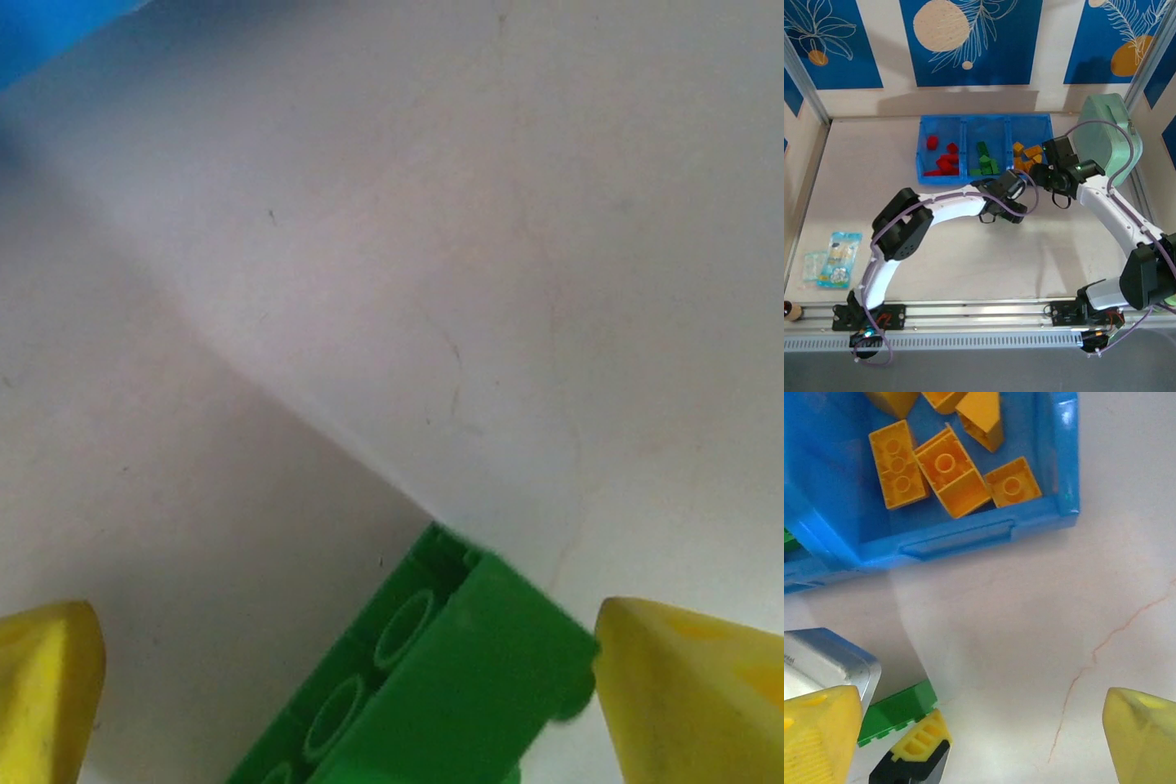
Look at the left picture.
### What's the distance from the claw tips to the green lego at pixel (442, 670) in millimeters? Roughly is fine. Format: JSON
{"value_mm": 18}

